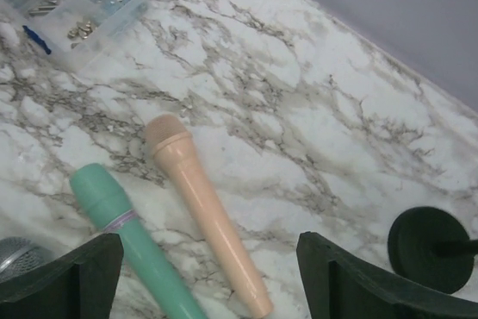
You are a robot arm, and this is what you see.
remaining fingertip advance to the teal microphone seen at 102,198 (cm)? No need to be exact. Reply in plain English.
Answer: Counting only the direction the gripper points, the teal microphone seen at 102,198 is ahead of the jaw tips by 13 cm.
What direction, left or right, puts the gripper in line with the black pole seen at 477,247? Reply in plain English.
Answer: The side of the gripper that the black pole seen at 477,247 is on is the right.
How far does the hand have to reach forward to get level with the black pole seen at 477,247 (cm)? No need to be exact. Reply in plain English.
Answer: The approach-axis offset between the TCP and the black pole seen at 477,247 is 10 cm.
What's the spacing between the jaw tips and the pink microphone seen at 170,140 (cm)? No need to be exact. Reply in plain English.
Answer: The straight-line distance between the gripper tips and the pink microphone seen at 170,140 is 21 cm.
